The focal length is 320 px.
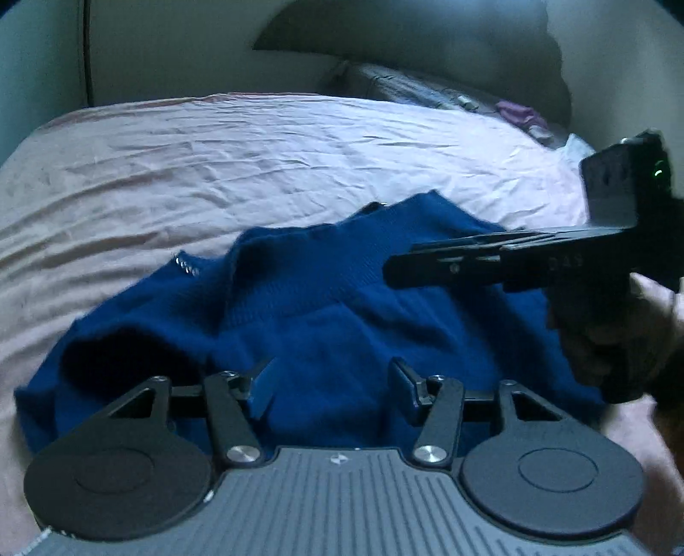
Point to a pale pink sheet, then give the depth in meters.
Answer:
[214, 163], 0.324 meters

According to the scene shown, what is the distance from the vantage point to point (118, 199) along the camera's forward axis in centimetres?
25.5

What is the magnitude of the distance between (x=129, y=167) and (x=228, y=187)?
5.42 inches

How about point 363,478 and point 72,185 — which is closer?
point 363,478

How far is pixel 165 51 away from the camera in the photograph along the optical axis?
2.844 feet

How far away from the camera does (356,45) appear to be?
3.529 feet

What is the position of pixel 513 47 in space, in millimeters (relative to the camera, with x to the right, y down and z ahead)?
(941, -1270, 1146)

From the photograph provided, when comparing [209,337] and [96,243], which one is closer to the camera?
[209,337]

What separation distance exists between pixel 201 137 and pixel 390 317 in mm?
338

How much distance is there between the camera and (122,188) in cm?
26.7

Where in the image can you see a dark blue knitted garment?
[308,308]

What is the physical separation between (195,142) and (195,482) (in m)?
0.405

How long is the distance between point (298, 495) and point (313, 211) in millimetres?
270

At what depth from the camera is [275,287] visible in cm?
21.9

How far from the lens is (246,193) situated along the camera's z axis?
29.6 cm

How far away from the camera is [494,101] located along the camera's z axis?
1.226 m

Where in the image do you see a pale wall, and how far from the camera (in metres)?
[171,47], 0.863 metres

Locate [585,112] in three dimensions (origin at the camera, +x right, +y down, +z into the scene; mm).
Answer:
(1759, -1223, 1481)

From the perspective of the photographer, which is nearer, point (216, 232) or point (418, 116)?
point (216, 232)

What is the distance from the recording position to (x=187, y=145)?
1.123 feet
